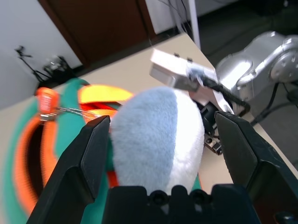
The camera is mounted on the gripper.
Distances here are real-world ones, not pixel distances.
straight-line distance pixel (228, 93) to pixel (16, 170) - 213 mm
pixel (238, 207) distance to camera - 61 mm
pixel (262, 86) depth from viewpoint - 234 mm
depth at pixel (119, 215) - 60 mm
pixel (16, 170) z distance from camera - 133 mm
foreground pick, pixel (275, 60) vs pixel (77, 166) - Pixel (77, 166)
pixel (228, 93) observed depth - 210 mm
